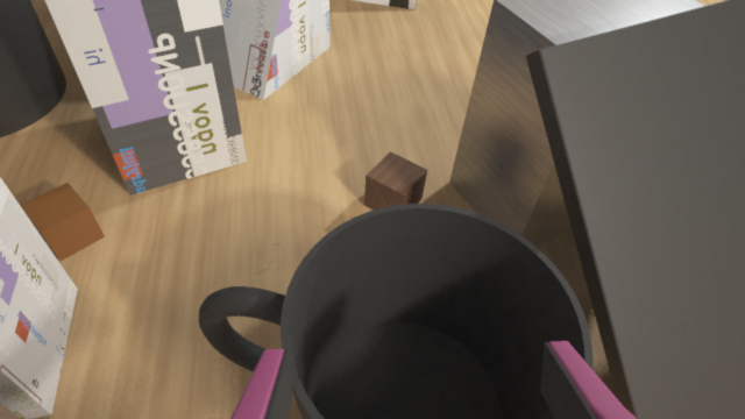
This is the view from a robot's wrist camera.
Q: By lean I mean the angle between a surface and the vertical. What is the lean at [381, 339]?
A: ~90°
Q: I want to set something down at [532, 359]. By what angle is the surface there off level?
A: ~85°
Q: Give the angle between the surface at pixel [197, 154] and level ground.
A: ~90°
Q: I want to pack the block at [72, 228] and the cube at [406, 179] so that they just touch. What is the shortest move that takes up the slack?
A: ~0.14 m
